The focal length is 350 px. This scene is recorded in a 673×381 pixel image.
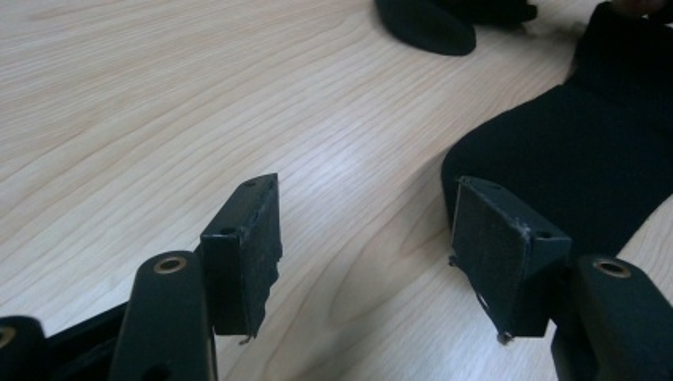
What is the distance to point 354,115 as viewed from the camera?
17.8 centimetres

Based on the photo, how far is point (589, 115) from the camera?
19.5 centimetres

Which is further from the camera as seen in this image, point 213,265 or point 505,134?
point 505,134

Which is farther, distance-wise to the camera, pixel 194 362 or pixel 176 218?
pixel 176 218

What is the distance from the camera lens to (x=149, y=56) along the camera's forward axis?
0.183m

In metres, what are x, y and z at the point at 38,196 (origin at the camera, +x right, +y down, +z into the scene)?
(-0.115, 0.002, 0.132)

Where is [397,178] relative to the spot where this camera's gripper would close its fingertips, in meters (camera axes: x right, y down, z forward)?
(0.019, -0.013, 0.046)

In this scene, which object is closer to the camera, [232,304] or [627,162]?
[232,304]

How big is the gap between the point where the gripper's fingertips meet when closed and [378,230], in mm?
32

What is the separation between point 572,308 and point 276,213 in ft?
0.232

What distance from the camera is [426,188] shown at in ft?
0.520

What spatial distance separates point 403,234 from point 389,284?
0.92 inches

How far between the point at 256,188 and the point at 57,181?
0.100 m

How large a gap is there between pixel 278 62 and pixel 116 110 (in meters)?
0.085

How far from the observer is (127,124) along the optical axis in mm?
156

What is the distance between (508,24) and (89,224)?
0.285 m

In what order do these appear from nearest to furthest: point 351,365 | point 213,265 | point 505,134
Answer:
1. point 213,265
2. point 351,365
3. point 505,134

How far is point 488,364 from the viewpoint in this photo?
0.120 m

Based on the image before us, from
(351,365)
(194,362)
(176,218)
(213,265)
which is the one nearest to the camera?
(194,362)

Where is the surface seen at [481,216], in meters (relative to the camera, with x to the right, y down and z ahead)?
(0.036, 0.006, 0.086)

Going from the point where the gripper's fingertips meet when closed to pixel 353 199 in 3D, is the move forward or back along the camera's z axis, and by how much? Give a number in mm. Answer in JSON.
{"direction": "forward", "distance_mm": 37}

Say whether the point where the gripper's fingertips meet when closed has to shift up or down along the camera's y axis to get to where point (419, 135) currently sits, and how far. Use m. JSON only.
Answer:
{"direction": "up", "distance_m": 0.036}

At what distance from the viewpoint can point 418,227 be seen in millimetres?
146

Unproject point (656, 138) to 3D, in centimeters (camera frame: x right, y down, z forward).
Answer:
(17.9, -2.9, 19.1)

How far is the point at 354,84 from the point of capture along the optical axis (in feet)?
0.627

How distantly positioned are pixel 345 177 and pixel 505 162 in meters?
0.078

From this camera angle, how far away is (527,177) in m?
0.163
